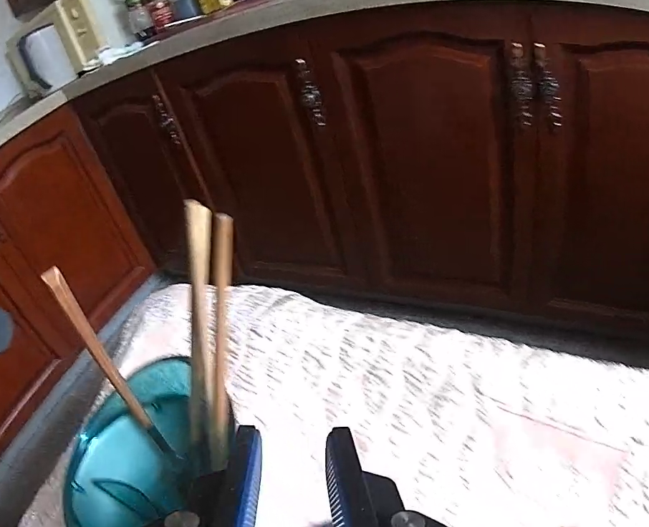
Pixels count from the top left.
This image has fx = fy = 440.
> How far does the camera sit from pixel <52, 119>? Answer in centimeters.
106.6
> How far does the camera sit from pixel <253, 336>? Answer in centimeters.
37.1
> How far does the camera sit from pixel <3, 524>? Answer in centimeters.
84.1
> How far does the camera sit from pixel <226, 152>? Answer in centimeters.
103.4
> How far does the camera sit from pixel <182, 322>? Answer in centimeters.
41.2
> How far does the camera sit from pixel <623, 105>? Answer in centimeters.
57.7
